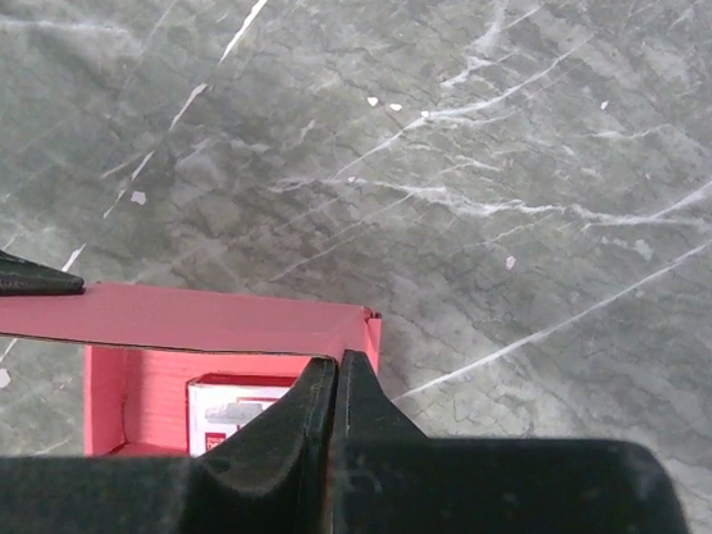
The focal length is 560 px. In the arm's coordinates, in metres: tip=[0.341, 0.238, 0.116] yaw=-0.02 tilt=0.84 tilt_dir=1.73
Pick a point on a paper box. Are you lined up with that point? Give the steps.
Paper box: at (172, 341)
Spot straight below the gripper: (397, 321)
Offset right in the picture ≈ -0.056 m
Offset up in the picture ≈ 0.002 m
Picture right, in the arm's axes = (cos(yaw), sin(yaw)) = (cos(-0.02), sin(-0.02)) = (1.000, -0.020)
Picture up, in the arm's axes = (-sin(yaw), cos(yaw)) = (0.020, 1.000)
Move = offset right × picture right + offset up × picture up = -0.056 × (1.000, -0.020) + 0.002 × (0.020, 1.000) = (-0.056, 0.003) m
New position = tip + move = (0.341, 0.238) + (-0.056, 0.003) = (0.285, 0.241) m
Distance to move = √((-0.056)² + 0.003²) = 0.056 m
Lined up (within 0.02 m)? 0.056 ≥ 0.02, so no
